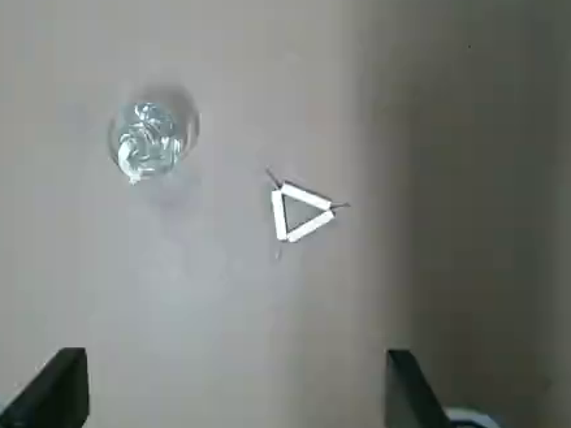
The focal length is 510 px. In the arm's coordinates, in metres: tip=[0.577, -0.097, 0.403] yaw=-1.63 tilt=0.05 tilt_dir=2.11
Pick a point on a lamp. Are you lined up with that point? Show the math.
Lamp: at (150, 138)
Going straight down, the gripper lands at: (279, 183)
Error right in the picture: about -0.129 m
Error up in the picture: about 0.051 m
Picture right, in the arm's axes = (cos(yaw), sin(yaw)) = (cos(-1.63), sin(-1.63)) = (-0.059, -0.998)
Picture up, in the arm's axes = (-sin(yaw), cos(yaw)) = (0.998, -0.059)
Move = error right * picture right + error up * picture up = -0.129 * (-0.059, -0.998) + 0.051 * (0.998, -0.059) = (0.059, 0.126) m
Target = tip + move = (0.577, -0.097) + (0.059, 0.126) = (0.636, 0.029) m
Length of the move = sqrt(0.059^2 + 0.126^2) = 0.139 m
Lined up (within 0.02 m)? 0.139 >= 0.02, so no
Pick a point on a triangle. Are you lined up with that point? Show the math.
Triangle: at (299, 212)
Going straight down, the gripper lands at: (279, 183)
Error right in the picture: about 0.023 m
Error up in the picture: about -0.033 m
Picture right, in the arm's axes = (cos(yaw), sin(yaw)) = (cos(-1.63), sin(-1.63)) = (-0.059, -0.998)
Picture up, in the arm's axes = (-sin(yaw), cos(yaw)) = (0.998, -0.059)
Move = error right * picture right + error up * picture up = 0.023 * (-0.059, -0.998) + (-0.033) * (0.998, -0.059) = (-0.034, -0.021) m
Target = tip + move = (0.577, -0.097) + (-0.034, -0.021) = (0.543, -0.118) m
Length of the move = sqrt((-0.034)^2 + (-0.021)^2) = 0.040 m
Lined up (within 0.02 m)? 0.040 >= 0.02, so no
